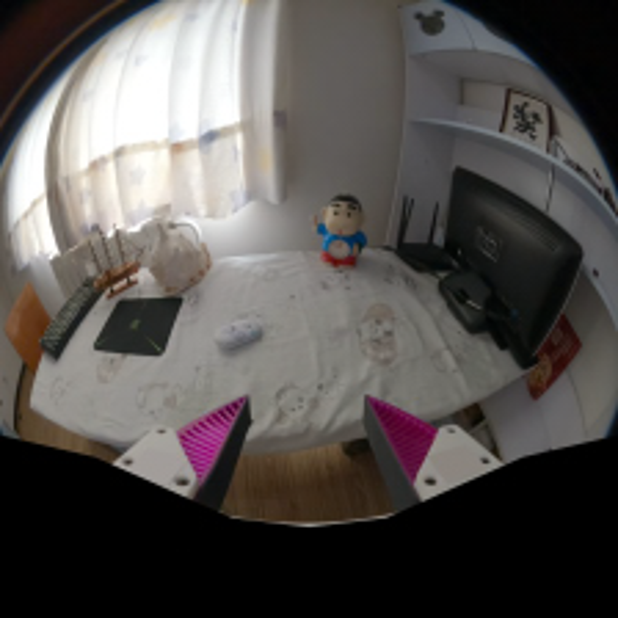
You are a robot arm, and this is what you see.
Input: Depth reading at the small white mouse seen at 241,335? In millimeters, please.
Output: Approximately 496 millimeters
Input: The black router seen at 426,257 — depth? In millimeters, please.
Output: Approximately 781 millimeters
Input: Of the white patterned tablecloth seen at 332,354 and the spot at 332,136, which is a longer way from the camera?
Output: The spot at 332,136
